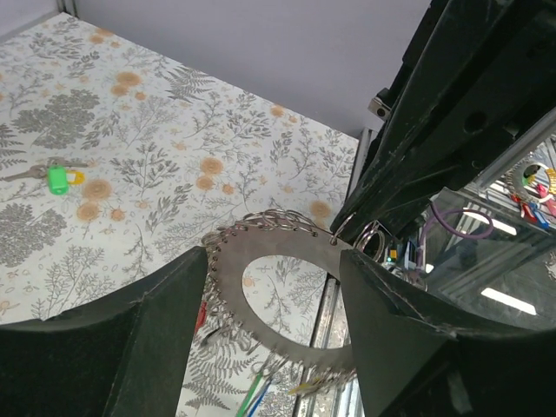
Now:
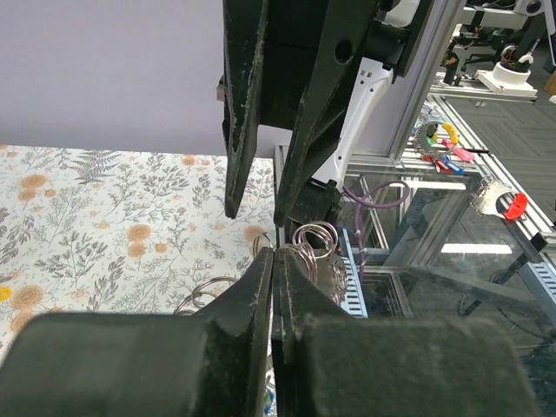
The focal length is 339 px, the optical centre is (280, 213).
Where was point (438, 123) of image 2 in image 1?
[540, 166]
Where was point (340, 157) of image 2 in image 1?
hidden
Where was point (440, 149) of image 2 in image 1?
[532, 194]
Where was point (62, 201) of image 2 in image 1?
[148, 109]
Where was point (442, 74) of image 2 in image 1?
out of view
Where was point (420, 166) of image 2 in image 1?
[504, 203]
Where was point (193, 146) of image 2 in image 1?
[284, 98]
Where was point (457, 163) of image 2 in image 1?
[544, 215]
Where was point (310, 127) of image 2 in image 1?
moved
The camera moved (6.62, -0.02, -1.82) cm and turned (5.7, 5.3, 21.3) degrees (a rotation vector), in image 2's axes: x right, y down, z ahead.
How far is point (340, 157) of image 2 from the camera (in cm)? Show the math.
Same point in image 1: hidden, so can't triangulate
Estimated depth ≈ 49.3 cm
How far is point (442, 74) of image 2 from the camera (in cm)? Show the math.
Same point in image 1: out of view, so can't triangulate
Estimated depth ≈ 120.8 cm
